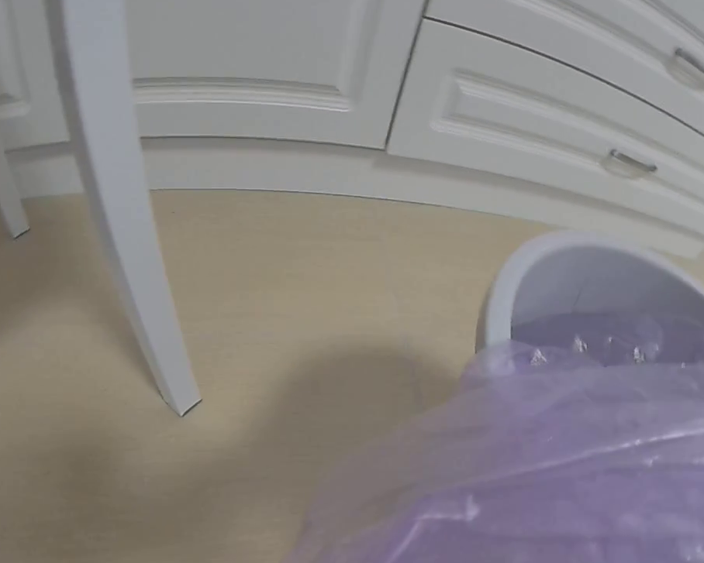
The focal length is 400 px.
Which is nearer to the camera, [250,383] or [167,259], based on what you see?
[250,383]

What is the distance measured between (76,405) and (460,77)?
21.84 inches

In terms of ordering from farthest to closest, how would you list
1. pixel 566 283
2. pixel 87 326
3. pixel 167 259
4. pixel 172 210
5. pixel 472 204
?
1. pixel 472 204
2. pixel 172 210
3. pixel 167 259
4. pixel 87 326
5. pixel 566 283

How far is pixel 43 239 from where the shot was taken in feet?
1.541

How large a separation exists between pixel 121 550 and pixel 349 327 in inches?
11.96

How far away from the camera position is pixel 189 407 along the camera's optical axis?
1.102ft

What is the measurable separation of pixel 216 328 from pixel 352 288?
162 millimetres

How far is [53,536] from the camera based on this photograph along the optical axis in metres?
0.237

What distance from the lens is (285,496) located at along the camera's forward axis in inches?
11.60

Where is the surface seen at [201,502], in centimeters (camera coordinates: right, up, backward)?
(-12.5, -16.9, -28.0)

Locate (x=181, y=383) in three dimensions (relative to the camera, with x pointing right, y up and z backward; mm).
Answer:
(-141, -77, -311)

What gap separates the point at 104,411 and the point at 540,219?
699 millimetres

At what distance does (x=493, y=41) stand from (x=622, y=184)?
0.354m

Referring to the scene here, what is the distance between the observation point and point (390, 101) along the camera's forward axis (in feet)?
1.675

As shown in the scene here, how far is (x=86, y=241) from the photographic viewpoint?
47.6cm

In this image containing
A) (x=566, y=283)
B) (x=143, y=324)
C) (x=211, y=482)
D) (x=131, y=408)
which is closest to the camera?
(x=566, y=283)

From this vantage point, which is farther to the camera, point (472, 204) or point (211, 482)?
point (472, 204)

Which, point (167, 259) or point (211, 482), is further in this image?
point (167, 259)

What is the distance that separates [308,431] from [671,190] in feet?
2.487

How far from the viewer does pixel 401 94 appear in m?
0.506

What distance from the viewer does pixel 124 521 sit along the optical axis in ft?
0.845

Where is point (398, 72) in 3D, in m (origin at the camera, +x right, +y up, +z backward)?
(0.051, 0.258, -0.484)

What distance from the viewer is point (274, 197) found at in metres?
0.590
